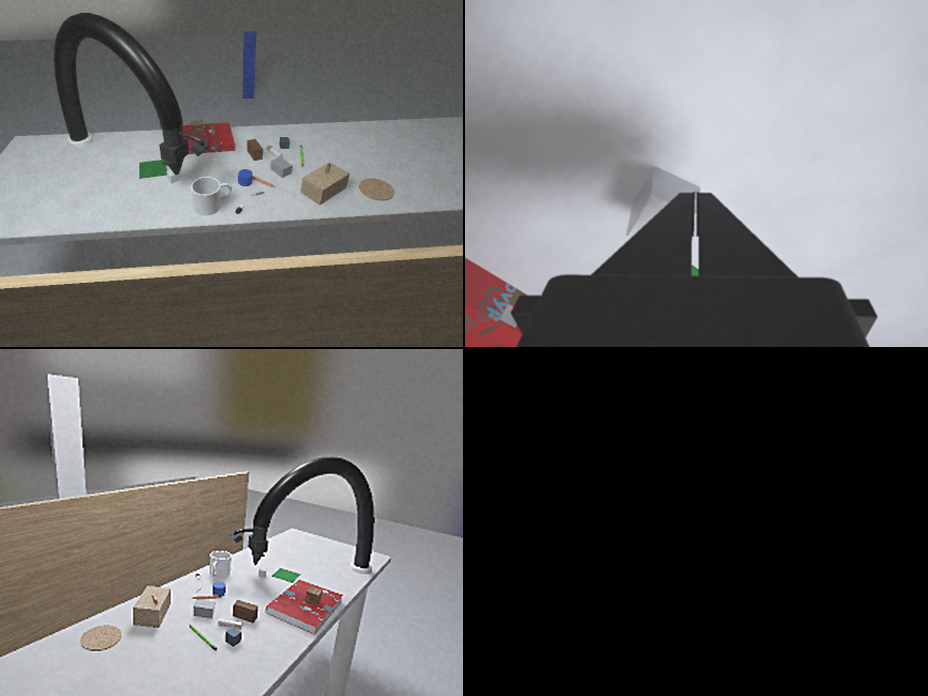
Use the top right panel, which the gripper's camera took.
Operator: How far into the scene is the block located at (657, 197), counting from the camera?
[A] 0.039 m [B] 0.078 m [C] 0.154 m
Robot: C
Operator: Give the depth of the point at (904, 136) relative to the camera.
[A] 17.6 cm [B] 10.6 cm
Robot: A
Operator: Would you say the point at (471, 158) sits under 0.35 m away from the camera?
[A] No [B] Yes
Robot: B
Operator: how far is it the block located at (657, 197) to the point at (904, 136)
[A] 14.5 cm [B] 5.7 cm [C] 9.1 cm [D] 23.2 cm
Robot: A
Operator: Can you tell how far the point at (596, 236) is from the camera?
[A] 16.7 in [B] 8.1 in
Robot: B
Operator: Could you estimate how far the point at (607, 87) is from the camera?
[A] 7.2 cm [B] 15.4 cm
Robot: B
